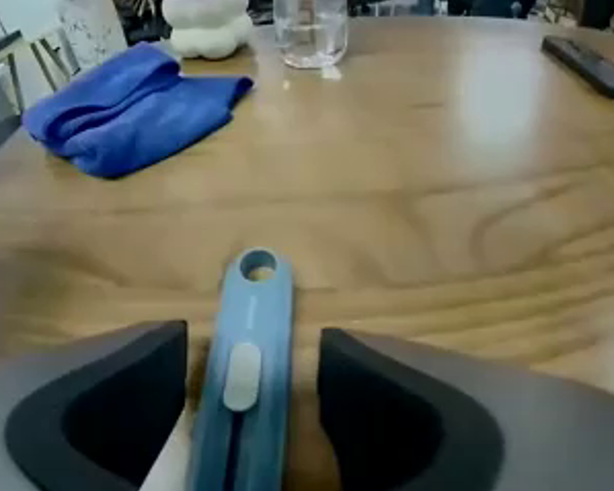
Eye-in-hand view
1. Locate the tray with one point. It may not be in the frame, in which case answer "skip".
skip
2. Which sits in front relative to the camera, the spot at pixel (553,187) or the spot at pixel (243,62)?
the spot at pixel (553,187)
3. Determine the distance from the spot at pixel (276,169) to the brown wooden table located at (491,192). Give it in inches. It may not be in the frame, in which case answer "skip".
about 5 in
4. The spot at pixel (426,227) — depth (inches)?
about 6 in
